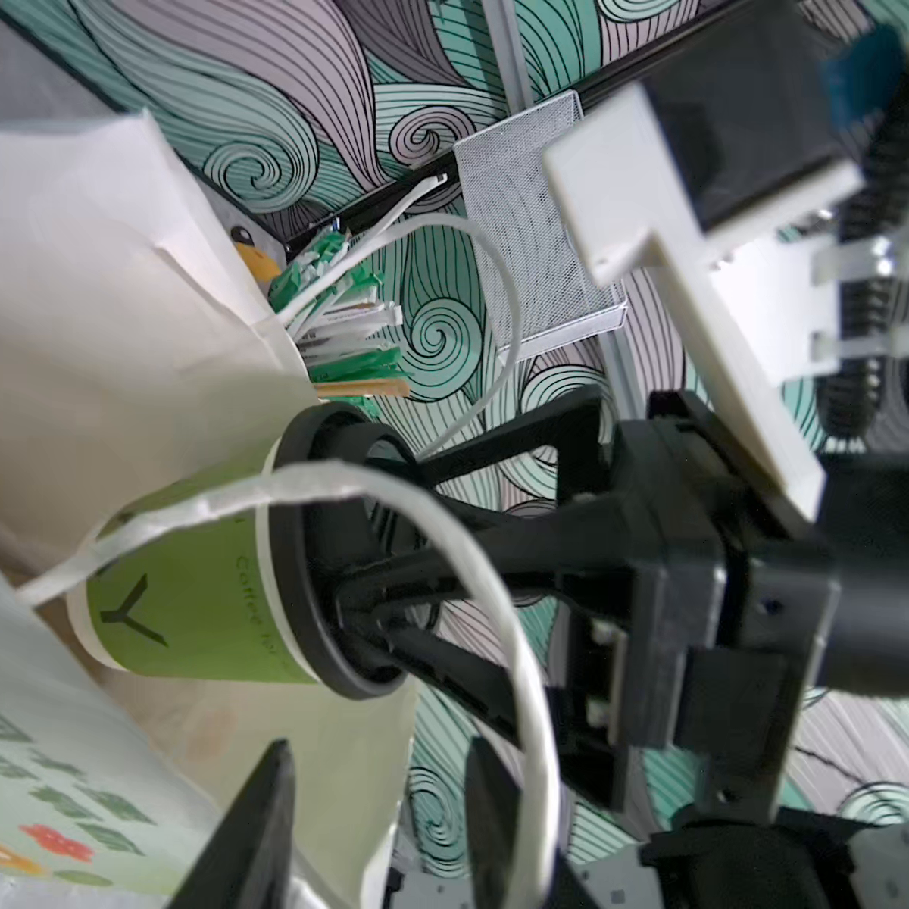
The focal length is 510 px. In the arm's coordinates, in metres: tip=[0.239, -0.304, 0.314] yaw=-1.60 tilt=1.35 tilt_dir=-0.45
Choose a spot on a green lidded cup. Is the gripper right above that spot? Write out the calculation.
Green lidded cup: pixel (192, 606)
Where the gripper would land: (143, 786)
Offset right in the image ≈ 0.011 m
Offset up in the image ≈ 0.045 m
Image right, in the arm's axes = (cos(yaw), sin(yaw)) = (cos(-1.60), sin(-1.60)) = (-0.029, -1.000)
Image up, in the arm's axes = (-sin(yaw), cos(yaw)) = (1.000, -0.029)
Move = offset right × image right + offset up × image up = 0.011 × (-0.029, -1.000) + 0.045 × (1.000, -0.029) = (0.045, -0.012) m
Goal = tip + move = (0.239, -0.304) + (0.045, -0.012) = (0.284, -0.316) m
Length of the move = √(0.045² + (-0.012)²) = 0.047 m
Lined up (within 0.02 m)? 0.047 ≥ 0.02, so no
